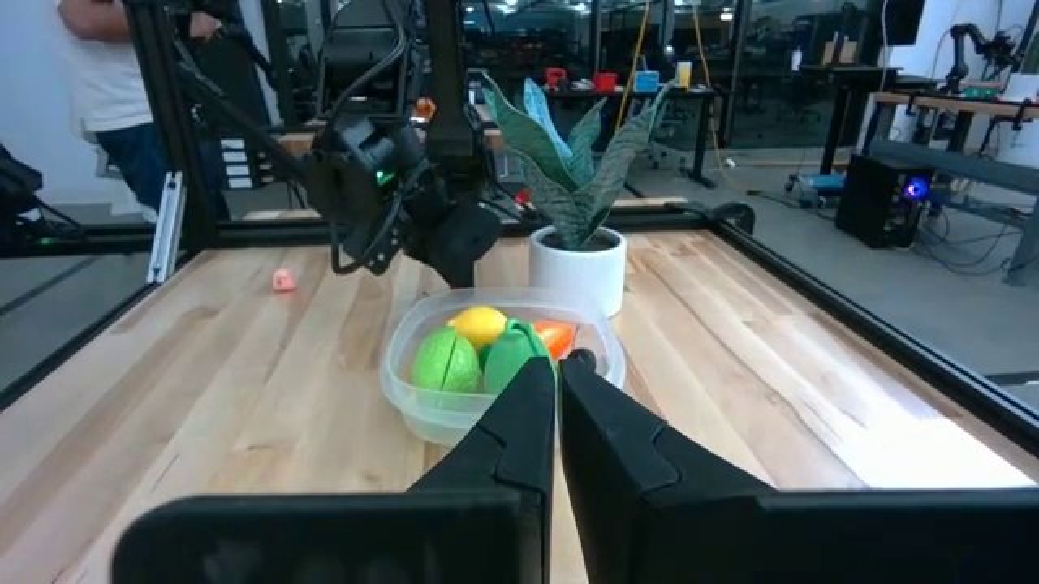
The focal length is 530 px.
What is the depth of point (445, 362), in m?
0.361
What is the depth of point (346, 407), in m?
0.400
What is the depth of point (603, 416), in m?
0.079
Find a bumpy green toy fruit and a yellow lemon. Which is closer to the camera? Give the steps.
Bumpy green toy fruit: pixel (445, 365), depth ~ 35.9 cm
Yellow lemon: pixel (478, 323), depth ~ 43.3 cm
Comparison: 35.9 < 43.3
Closer to the camera: bumpy green toy fruit
